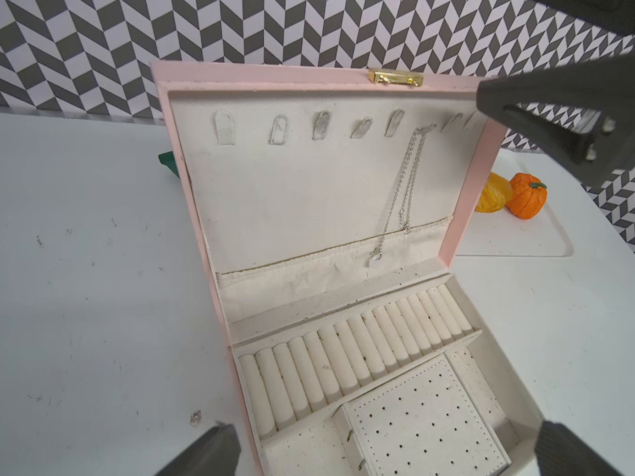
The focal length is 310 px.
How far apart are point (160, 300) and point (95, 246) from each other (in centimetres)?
9.1

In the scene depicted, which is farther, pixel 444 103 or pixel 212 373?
pixel 212 373

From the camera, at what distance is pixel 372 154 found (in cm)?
22.9

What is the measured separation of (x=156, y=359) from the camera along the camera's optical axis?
301 millimetres

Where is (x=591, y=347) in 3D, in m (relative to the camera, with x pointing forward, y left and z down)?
(0.385, -0.397, 0.148)

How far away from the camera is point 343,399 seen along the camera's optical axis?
0.257m

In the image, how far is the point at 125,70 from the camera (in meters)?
0.453

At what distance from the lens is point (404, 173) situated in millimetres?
248

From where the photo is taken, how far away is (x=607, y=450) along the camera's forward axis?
30.4cm

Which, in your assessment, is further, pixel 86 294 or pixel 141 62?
pixel 141 62

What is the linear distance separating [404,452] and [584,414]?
27.4cm

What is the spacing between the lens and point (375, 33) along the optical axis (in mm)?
458

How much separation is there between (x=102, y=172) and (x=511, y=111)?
0.446 meters

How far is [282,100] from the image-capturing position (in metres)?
0.182

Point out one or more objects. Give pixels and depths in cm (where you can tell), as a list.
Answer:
- lid [262, 77]: 16.9 cm
- thin silver jewelry chain [409, 188]

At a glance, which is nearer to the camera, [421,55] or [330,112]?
[330,112]

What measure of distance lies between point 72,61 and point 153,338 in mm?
346

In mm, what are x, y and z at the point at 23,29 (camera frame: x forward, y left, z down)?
(410, 319, -214)
